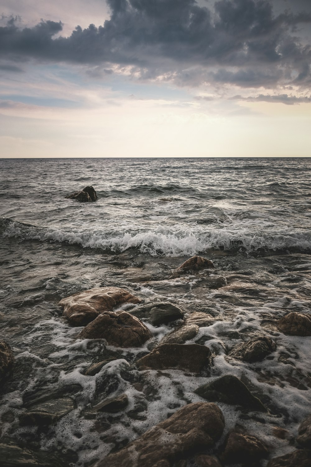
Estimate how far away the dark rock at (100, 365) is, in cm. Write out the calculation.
Edge pixels: (85, 375), (112, 357)
Real size ≈ 36.3 cm
Size in pixels = √((112 - 85)² + (375 - 357)²) = 32 px
Focal length ≈ 240 px
Distance = focal length × real size / size in pixels = 240 × 36.3 / 32 = 272.2 cm
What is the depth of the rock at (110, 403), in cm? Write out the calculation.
Edge pixels: (92, 411), (128, 400)
Real size ≈ 34.8 cm
Size in pixels = √((128 - 92)² + (411 - 400)²) = 38 px
Distance = focal length × real size / size in pixels = 240 × 34.8 / 38 = 219.8 cm
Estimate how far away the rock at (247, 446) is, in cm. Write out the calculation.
Edge pixels: (221, 452), (268, 452)
Real size ≈ 33.1 cm
Size in pixels = 268 - 221 = 47 px
Distance = focal length × real size / size in pixels = 240 × 33.1 / 47 = 169.0 cm
